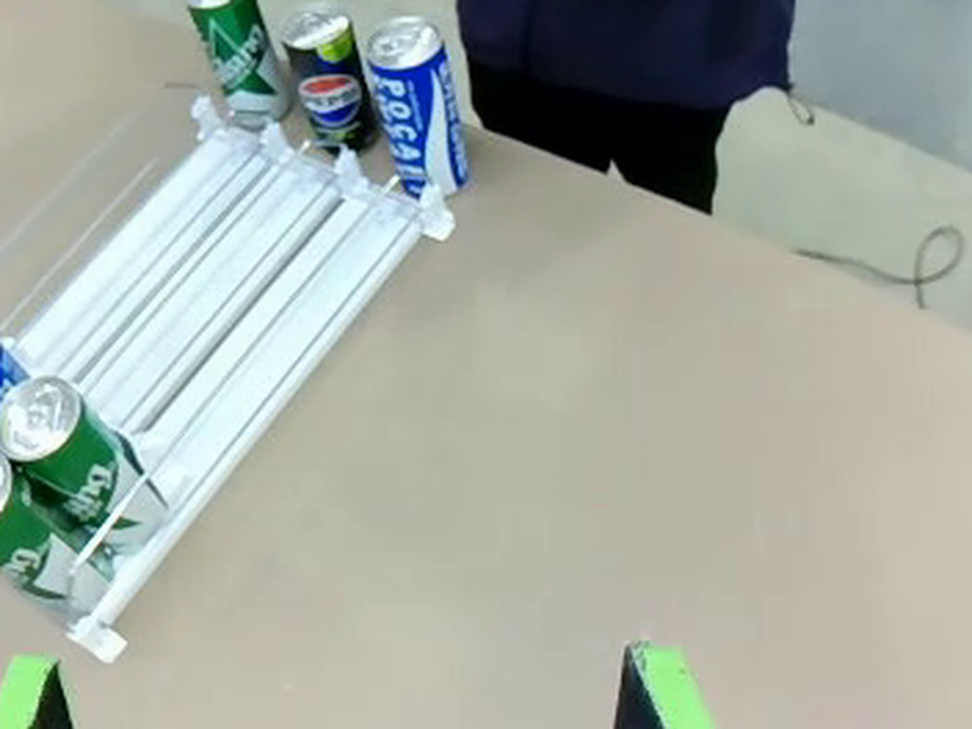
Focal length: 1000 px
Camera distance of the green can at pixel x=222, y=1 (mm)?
700

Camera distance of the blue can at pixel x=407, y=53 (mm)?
621

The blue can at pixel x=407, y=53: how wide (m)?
0.052

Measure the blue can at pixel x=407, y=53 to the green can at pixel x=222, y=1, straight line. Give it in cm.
16.8

